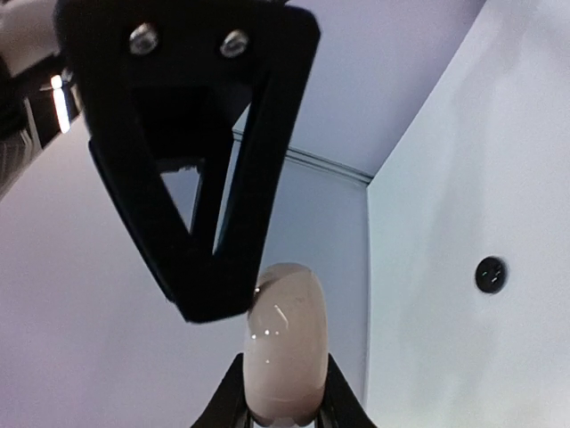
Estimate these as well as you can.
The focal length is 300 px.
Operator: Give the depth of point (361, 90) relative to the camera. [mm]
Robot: 729 millimeters
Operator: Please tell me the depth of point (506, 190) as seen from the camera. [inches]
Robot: 13.7 inches
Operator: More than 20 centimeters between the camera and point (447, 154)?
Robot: yes
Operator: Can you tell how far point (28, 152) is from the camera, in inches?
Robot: 67.0 inches
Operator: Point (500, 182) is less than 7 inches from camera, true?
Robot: no
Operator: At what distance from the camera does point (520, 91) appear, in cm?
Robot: 34.1 centimeters
